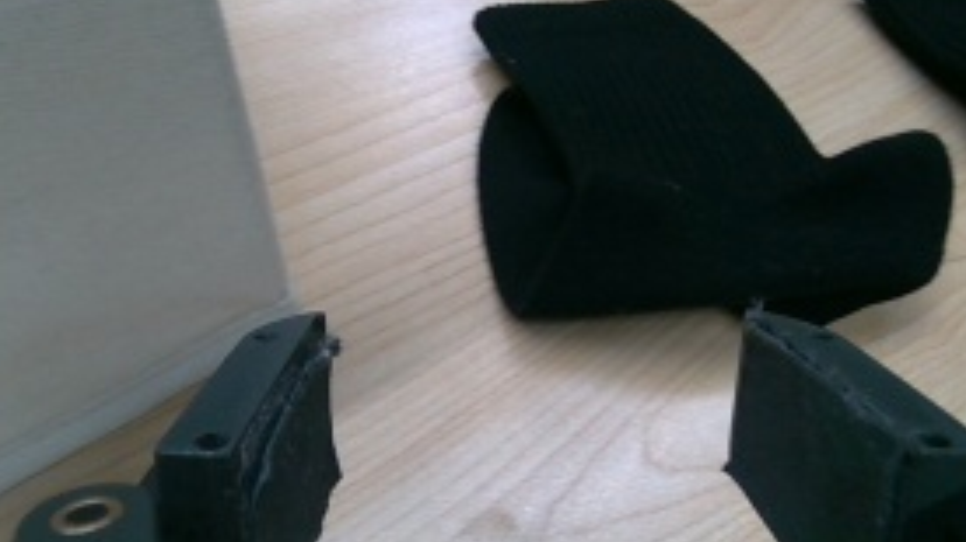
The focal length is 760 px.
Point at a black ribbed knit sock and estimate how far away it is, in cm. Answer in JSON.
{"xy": [670, 201], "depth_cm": 17.7}
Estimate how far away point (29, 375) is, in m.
0.14
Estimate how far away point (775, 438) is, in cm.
9.0
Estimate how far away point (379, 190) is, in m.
0.21
